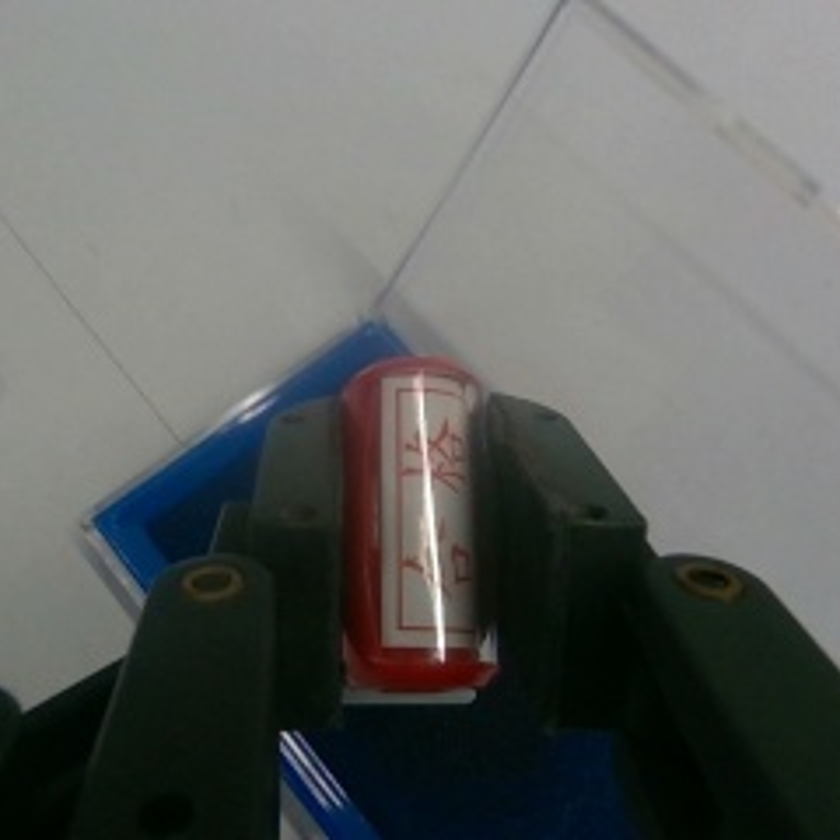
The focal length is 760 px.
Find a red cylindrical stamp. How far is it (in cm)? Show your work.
Position in the image: (411, 400)
Edges: (413, 358), (422, 690)
Span in the image = sqrt((422 - 413)^2 + (690 - 358)^2) = 332 px
Physical span: about 4.0 cm
Distance = focal length * physical span / span in the image = 760 * 4.0 / 332 = 9.2 cm
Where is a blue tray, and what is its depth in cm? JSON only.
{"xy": [435, 771], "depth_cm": 15.2}
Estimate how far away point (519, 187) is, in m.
0.229
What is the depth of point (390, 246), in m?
0.216
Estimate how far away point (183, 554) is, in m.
0.163
